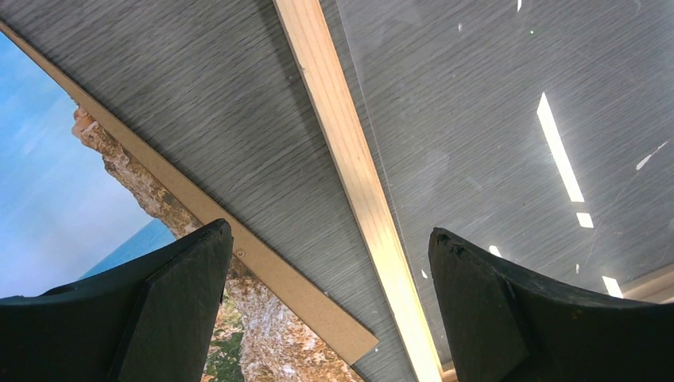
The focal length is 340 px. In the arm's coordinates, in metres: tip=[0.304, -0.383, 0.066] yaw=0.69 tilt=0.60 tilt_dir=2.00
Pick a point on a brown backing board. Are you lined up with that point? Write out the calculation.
Brown backing board: pixel (352, 341)
Spot straight below the gripper: (315, 197)
Offset right in the image ≈ 0.024 m
Offset up in the image ≈ -0.104 m
Image right, in the arm's axes = (cos(yaw), sin(yaw)) = (cos(0.69), sin(0.69)) = (0.771, 0.637)
Image up, in the arm's axes = (-sin(yaw), cos(yaw)) = (-0.637, 0.771)
Move = offset right × image right + offset up × image up = 0.024 × (0.771, 0.637) + (-0.104) × (-0.637, 0.771) = (0.085, -0.065) m
Goal = tip + move = (0.304, -0.383) + (0.085, -0.065) = (0.389, -0.448) m
Length of the move = √(0.085² + (-0.065)²) = 0.107 m
Lined up (within 0.02 m)? 0.107 ≥ 0.02, so no
